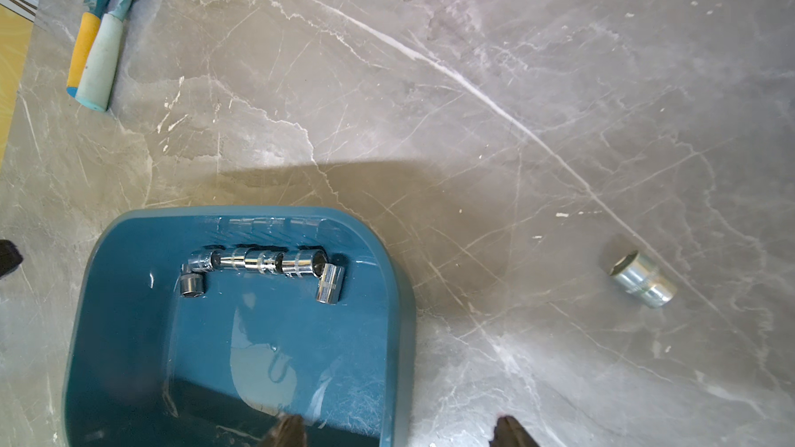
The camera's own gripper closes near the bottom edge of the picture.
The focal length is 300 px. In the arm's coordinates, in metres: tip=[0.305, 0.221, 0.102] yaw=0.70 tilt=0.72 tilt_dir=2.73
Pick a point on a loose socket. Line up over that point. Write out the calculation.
Loose socket: at (642, 281)
Where the gripper would land: (446, 376)
Gap right in the picture ~ 0.098 m
Gap up in the picture ~ 0.050 m
Picture right, in the arm's axes = (cos(yaw), sin(yaw)) = (cos(0.70), sin(0.70)) = (0.765, 0.644)
Picture up, in the arm's axes = (-sin(yaw), cos(yaw)) = (-0.644, 0.765)
Move = gap right * picture right + gap up * picture up = 0.098 * (0.765, 0.644) + 0.050 * (-0.644, 0.765) = (0.043, 0.101) m
Target = tip + move = (0.305, 0.221) + (0.043, 0.101) = (0.348, 0.322) m
Length of the move = sqrt(0.043**2 + 0.101**2) = 0.110 m
Lined up to begin with (within 0.02 m)? 0.110 >= 0.02, so no
